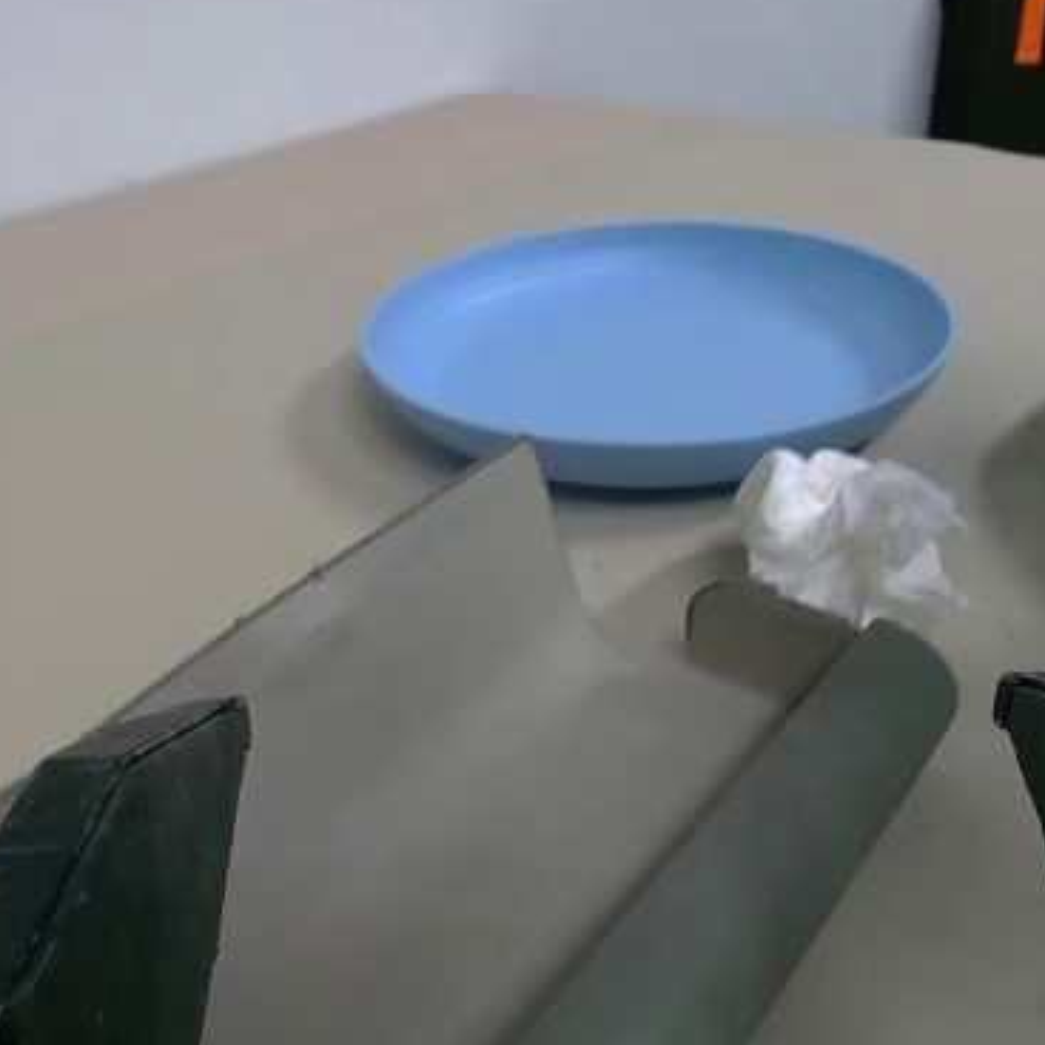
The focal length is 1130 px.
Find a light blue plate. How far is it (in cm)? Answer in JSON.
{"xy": [667, 326], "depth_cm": 39.1}
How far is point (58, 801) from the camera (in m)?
0.07
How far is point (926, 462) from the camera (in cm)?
30.6
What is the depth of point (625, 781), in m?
0.21
